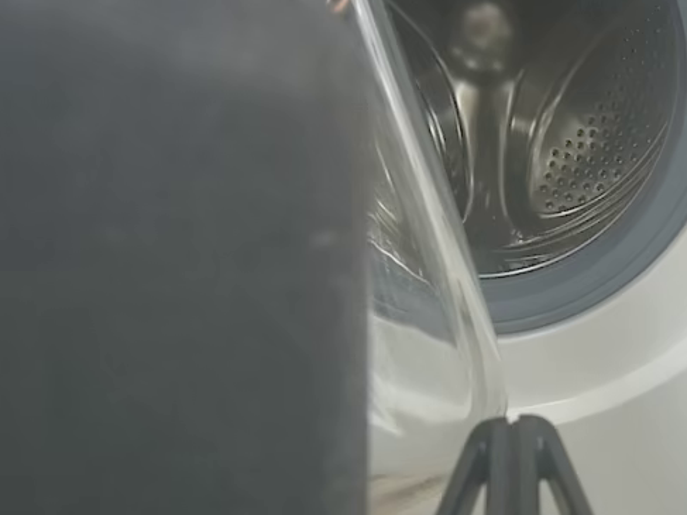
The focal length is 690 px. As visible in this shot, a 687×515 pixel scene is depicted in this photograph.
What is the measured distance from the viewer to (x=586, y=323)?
1.579 ft

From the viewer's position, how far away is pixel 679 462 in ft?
1.626

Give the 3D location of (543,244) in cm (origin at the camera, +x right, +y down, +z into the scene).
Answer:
(14.1, -1.0, 48.8)

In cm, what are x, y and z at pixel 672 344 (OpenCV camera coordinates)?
(23.3, 6.2, 46.5)

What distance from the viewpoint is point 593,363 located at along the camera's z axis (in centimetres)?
49.0

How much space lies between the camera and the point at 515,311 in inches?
19.16

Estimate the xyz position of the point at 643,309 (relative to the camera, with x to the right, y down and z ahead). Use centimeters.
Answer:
(20.9, 3.6, 46.4)

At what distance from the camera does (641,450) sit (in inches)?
19.64

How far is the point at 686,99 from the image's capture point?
1.295 feet

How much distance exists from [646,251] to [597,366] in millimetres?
98

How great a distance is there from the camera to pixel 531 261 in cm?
49.0

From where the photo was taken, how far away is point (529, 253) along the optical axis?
0.492 meters

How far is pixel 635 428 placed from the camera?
48.9 centimetres
